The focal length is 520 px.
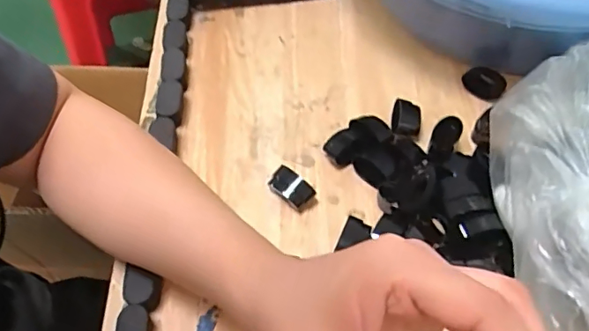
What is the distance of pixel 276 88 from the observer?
446 millimetres

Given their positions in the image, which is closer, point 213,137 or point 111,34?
point 213,137

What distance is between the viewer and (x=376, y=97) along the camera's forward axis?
1.427 ft

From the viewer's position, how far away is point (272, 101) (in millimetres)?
432

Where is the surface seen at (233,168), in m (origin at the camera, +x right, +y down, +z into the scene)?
(-0.047, 0.002, 0.398)

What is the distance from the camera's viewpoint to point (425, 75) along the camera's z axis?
17.92 inches

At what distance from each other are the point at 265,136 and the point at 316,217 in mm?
81

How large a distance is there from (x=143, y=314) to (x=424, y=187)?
0.20 meters

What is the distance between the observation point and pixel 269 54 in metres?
0.47

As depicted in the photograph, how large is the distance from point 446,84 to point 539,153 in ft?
0.65

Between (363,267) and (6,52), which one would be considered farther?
(6,52)

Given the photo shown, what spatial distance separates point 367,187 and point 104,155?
0.607 feet

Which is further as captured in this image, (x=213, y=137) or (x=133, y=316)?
(x=213, y=137)

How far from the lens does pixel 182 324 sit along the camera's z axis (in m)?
0.32

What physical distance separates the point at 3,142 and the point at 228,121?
6.41 inches

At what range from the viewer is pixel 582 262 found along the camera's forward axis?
208 mm

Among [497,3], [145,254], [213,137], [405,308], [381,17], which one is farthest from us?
[381,17]

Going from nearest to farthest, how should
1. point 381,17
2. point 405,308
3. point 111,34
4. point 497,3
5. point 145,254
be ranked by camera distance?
point 405,308 < point 145,254 < point 497,3 < point 381,17 < point 111,34

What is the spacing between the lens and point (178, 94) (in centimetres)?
41.8

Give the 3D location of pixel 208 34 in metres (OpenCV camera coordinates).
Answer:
(-0.079, -0.120, 0.484)

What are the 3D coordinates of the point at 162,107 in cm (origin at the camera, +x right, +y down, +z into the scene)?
(-10.3, -4.5, 41.1)

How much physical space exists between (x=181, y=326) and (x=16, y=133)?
152mm

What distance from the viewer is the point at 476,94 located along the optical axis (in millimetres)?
442
